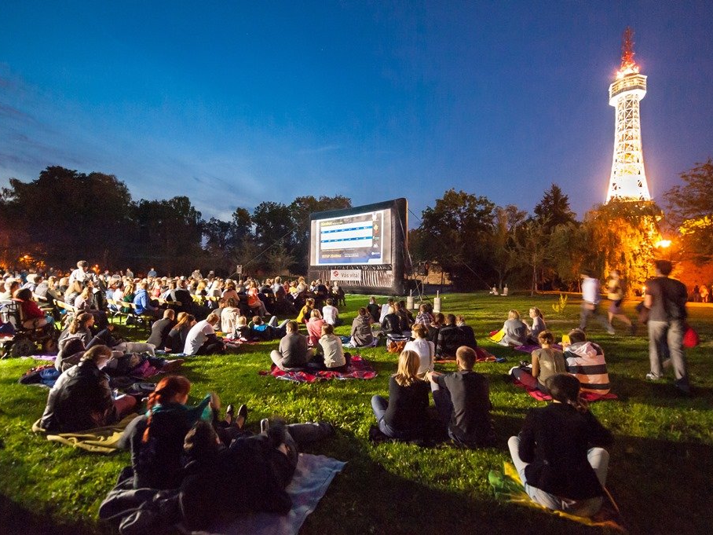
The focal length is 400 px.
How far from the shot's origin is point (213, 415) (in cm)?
368

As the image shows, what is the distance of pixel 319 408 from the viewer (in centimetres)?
499

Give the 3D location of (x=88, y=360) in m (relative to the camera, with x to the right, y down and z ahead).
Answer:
(-2.61, 0.91, 3.94)

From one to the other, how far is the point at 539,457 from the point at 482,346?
648 centimetres

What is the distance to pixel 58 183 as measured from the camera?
35.3m

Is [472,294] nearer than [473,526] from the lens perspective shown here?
No

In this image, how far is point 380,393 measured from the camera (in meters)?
5.58

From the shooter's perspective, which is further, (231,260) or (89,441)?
(231,260)

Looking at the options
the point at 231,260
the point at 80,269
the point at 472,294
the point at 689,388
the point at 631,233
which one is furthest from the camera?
the point at 231,260

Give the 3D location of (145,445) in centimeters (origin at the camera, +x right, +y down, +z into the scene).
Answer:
(-146, 123, 279)

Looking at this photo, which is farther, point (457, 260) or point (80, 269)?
point (457, 260)

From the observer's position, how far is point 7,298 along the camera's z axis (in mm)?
8487

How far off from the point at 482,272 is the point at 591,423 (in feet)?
116

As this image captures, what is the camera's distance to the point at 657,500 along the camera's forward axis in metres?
2.97

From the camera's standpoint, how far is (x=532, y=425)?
8.91 ft

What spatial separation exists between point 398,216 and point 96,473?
1391cm

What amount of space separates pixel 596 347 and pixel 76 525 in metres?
5.71

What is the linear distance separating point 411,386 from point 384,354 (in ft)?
14.1

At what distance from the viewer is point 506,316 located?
14516mm

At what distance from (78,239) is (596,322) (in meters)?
39.6

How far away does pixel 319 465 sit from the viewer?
351 cm

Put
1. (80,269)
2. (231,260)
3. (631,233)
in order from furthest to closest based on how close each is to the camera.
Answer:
(231,260), (631,233), (80,269)

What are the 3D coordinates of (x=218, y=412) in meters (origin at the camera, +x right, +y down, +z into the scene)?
(-1.32, 1.39, 3.85)
